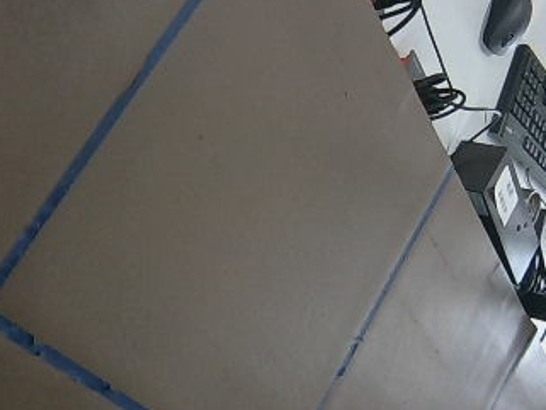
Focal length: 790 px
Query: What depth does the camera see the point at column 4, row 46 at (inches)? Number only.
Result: 17.6
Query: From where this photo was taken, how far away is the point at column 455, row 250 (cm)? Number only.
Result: 92.6
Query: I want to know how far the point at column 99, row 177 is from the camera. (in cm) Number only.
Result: 51.6
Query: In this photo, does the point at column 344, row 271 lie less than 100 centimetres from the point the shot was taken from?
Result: yes
